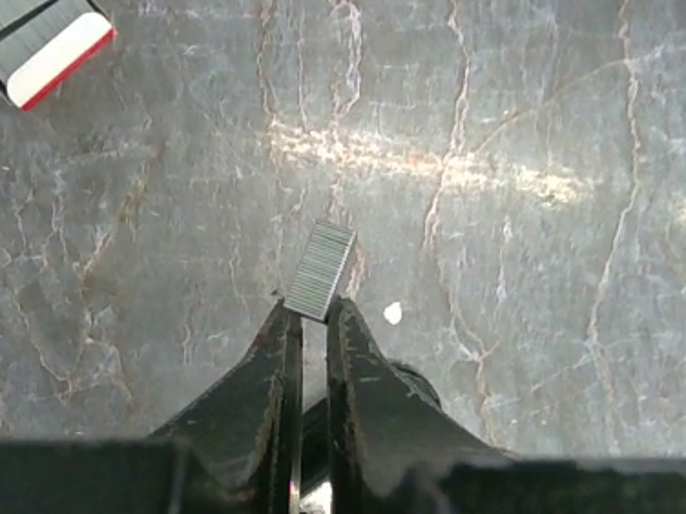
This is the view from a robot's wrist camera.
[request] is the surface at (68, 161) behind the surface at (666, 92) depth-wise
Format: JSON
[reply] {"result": false}
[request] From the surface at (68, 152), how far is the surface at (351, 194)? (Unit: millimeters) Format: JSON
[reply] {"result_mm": 94}
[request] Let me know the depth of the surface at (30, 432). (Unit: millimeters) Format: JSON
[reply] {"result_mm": 227}
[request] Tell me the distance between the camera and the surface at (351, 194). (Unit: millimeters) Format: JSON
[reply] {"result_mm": 246}
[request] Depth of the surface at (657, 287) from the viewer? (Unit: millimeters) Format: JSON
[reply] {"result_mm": 273}
